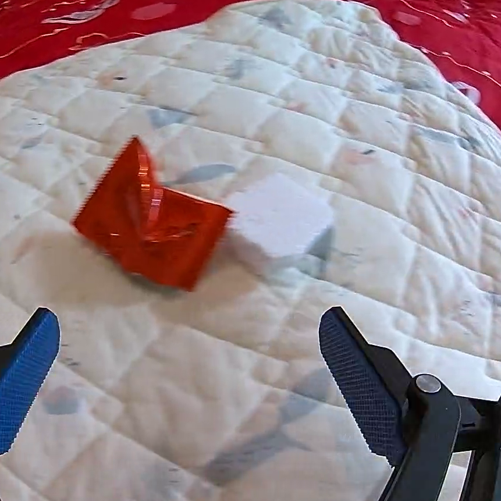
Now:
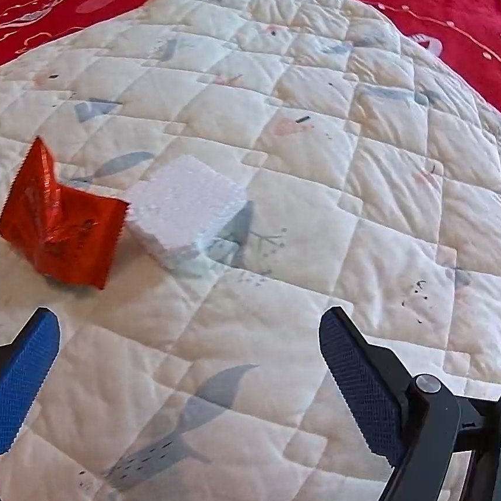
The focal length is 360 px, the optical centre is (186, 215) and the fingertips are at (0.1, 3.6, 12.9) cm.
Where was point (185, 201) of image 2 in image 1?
[286, 216]
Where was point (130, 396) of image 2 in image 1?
[227, 394]
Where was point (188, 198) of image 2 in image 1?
[288, 213]
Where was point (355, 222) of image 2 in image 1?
[414, 247]
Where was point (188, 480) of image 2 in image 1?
[287, 469]
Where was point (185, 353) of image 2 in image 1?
[279, 354]
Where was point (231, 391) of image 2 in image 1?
[325, 387]
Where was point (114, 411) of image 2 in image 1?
[211, 408]
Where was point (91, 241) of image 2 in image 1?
[192, 244]
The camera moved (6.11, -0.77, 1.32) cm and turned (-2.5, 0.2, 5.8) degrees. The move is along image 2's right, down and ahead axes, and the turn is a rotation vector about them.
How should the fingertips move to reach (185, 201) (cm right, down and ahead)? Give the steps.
Same point in image 1: (286, 216)
Lens distortion: small
Without the rotation = (286, 216) rotated by (2.5, -0.2, -5.8) degrees = (284, 190)
Parallax in x = 284 - 185 = 99 px
Pixels from centre = 284 - 186 = 98 px
Depth = (focal length · move right - pixels from centre · move ahead) / parallax = (360 · 6.11 - 98 · 1.32) / 99 = (2199.6 - 129.36) / 99 = 2070.24 / 99 = 20.9 cm
Right of the camera = (x - centre x) · depth / focal length = (185 - 186) · 20.9 / 360 = -0.1 cm
Down from the camera = (y - centre y) · depth / focal length = (201 - 215) · 20.9 / 360 = -0.8 cm
Offset = (right, down, depth) - fingertips = (-0.1, -0.8, 20.9) - (0.1, 3.6, 12.9) = (-0.2, -4.4, 8.0) cm
Is that point where the fingertips would close? no
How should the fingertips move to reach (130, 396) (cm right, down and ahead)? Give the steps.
Same point in image 1: (227, 394)
Lens distortion: too large to triangulate
Depth ≈ 17.0 cm
Right of the camera ≈ -2.9 cm
Down from the camera ≈ 9.5 cm
Offset = (right, down, depth) - fingertips = (-2.9, 9.5, 17.0) - (0.1, 3.6, 12.9) = (-3.0, 5.9, 4.1) cm
Is that point where the fingertips would close? no
